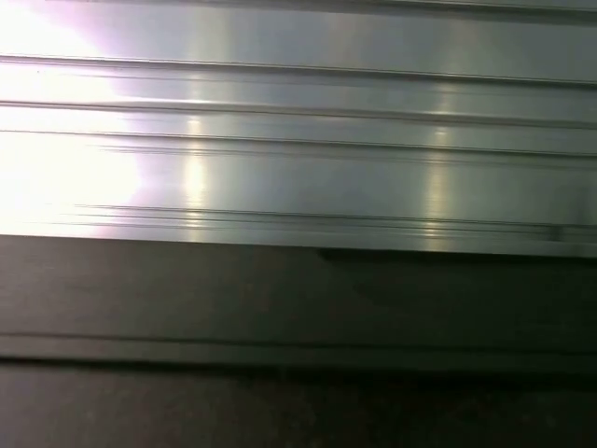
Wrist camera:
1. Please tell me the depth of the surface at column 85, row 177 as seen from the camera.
23.5 centimeters
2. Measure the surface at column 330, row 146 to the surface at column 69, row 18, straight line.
16.1 centimeters
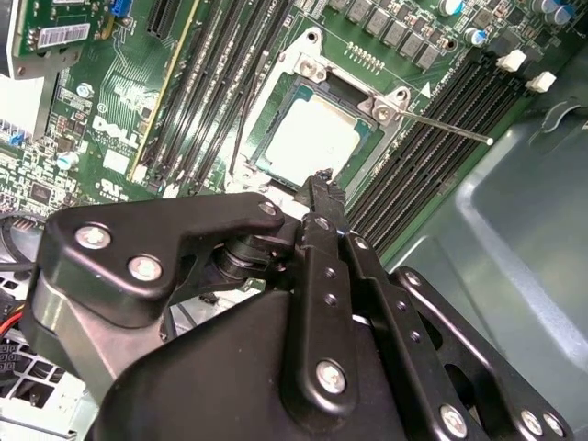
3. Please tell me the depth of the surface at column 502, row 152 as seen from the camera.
20.5 centimeters
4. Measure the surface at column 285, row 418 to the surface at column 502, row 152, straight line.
20.0 centimeters
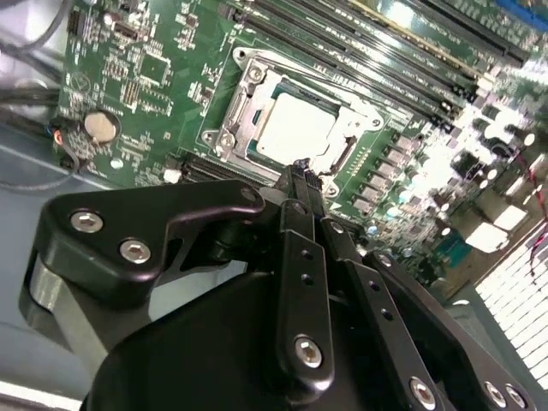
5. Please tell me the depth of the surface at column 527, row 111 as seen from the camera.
21.2 centimeters
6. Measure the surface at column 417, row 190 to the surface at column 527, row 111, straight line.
8.1 centimeters
